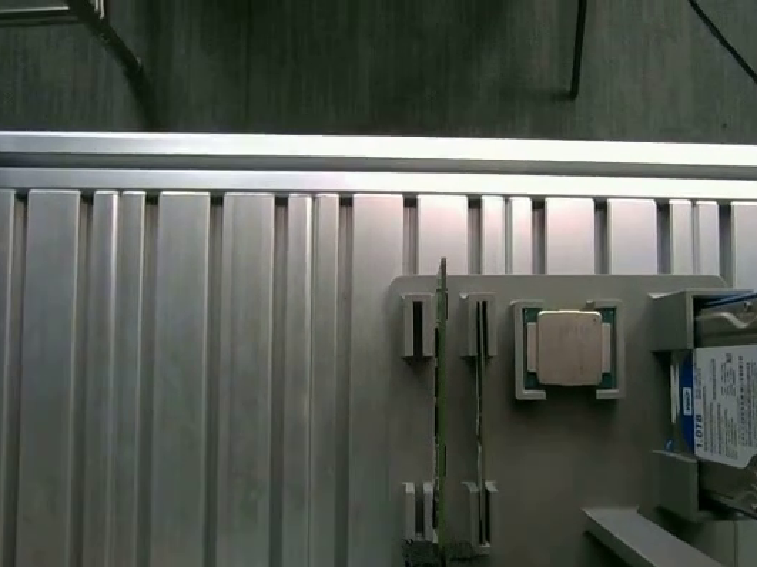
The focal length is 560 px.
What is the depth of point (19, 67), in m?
1.193
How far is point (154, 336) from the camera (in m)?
0.340
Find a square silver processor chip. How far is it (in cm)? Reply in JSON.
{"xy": [570, 335], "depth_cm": 32.5}
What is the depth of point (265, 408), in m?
0.340
